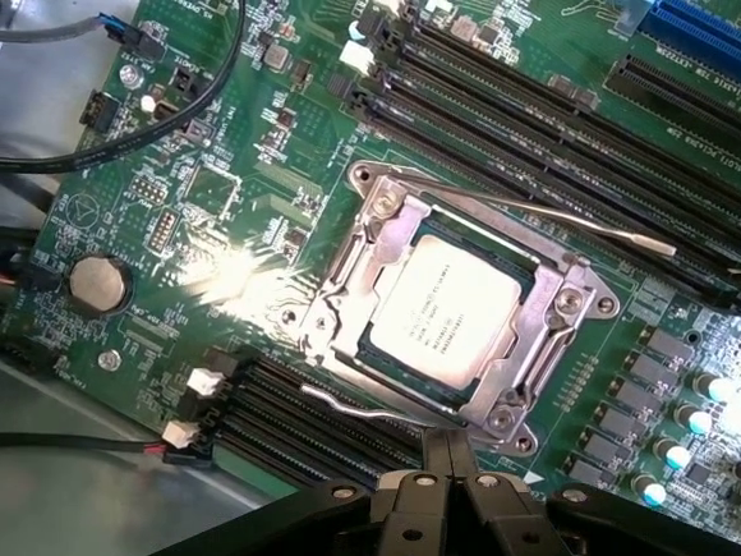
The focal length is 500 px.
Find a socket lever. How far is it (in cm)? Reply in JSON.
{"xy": [599, 228], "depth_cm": 16.5}
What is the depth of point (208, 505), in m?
0.175
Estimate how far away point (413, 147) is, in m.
0.167
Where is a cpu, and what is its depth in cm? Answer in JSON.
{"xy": [440, 311], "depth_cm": 16.5}
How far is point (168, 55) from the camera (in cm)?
17.1
